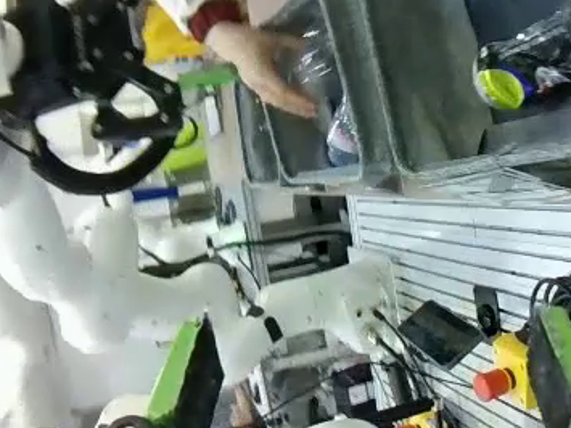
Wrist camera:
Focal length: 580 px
real distance the surface at (505,47) to the surface at (536,7) (cm): 5.9
real distance the surface at (18,50) to the surface at (227,298) (cm): 76.6
real distance the surface at (398,295) to the surface at (250,255) (cm): 143.7
